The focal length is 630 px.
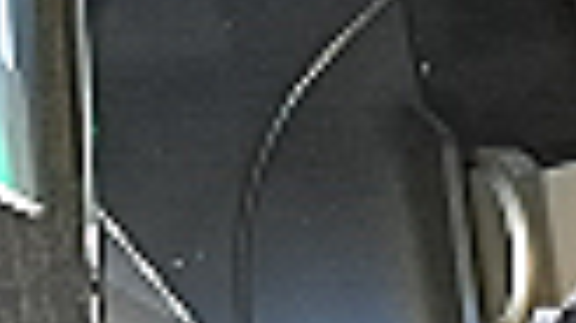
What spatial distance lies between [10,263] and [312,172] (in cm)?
39.9

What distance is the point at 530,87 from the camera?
0.504m

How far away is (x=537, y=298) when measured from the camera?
0.335m

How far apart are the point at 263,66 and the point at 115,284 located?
6.91 inches

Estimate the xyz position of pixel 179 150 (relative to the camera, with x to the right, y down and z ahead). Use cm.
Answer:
(-6.9, -0.6, 42.0)

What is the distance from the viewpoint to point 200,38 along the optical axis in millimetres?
449

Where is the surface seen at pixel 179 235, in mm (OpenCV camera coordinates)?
(-67, 47, 402)

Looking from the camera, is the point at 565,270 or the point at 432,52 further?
the point at 432,52

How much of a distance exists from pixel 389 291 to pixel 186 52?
21.1cm

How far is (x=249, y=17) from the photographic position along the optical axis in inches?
18.10

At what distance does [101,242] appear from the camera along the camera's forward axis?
40.4 centimetres

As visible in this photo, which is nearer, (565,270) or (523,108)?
(565,270)

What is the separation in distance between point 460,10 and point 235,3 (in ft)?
0.636

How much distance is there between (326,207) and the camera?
42.1 centimetres

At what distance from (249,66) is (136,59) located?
0.073 meters

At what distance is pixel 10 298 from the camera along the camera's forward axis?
2.190 feet

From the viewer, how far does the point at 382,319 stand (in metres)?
0.400

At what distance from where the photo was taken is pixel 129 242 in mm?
396

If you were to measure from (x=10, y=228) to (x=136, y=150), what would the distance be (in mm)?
333

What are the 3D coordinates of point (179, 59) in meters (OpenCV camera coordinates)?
(-0.071, -0.067, 0.441)

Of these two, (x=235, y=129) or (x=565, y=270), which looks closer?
(x=565, y=270)
